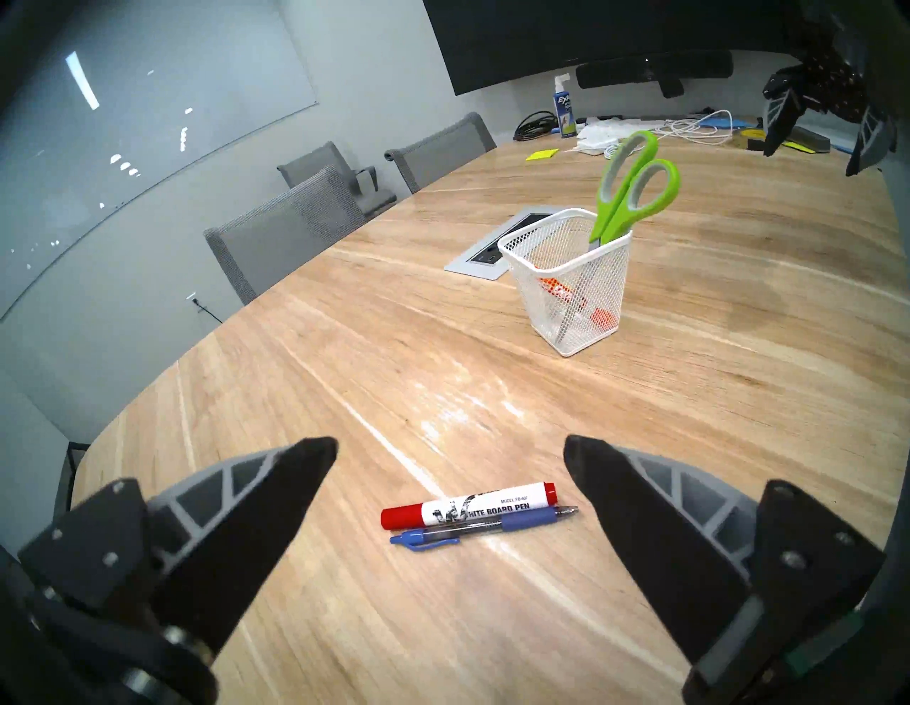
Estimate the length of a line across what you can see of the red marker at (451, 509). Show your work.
Real size ~ 13.5 cm
Edges: (381, 522), (556, 492)
Size in the image = sqrt((556 - 381)**2 + (522 - 492)**2) = 178 px
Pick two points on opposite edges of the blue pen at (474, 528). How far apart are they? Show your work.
Real size ~ 13.6 cm
Edges: (396, 543), (577, 510)
Size in the image = sqrt((577 - 396)**2 + (543 - 510)**2) = 184 px
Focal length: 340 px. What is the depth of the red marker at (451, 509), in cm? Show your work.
Distance = focal length * real size / size in the image = 340 * 13.5 / 178 = 25.8 cm
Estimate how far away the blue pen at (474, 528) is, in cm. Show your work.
Distance = focal length * real size / size in the image = 340 * 13.6 / 184 = 25.1 cm
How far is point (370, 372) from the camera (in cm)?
43.4
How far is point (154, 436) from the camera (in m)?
0.503
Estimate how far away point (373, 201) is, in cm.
226.4
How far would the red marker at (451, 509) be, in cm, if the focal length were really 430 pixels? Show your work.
Distance = focal length * real size / size in the image = 430 * 13.5 / 178 = 32.6 cm
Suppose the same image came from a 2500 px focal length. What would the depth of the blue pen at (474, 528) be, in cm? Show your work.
Distance = focal length * real size / size in the image = 2500 * 13.6 / 184 = 184.8 cm
